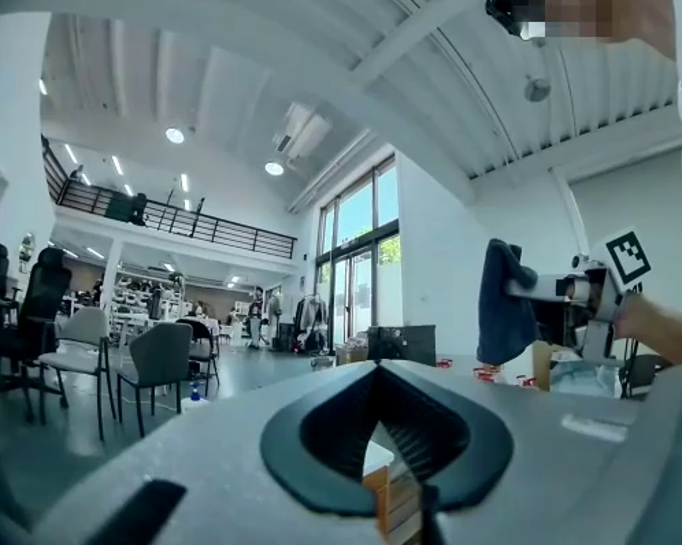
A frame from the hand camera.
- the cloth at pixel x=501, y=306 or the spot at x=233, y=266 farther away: the spot at x=233, y=266
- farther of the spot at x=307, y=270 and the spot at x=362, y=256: the spot at x=307, y=270
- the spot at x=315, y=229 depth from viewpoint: 20.9 feet
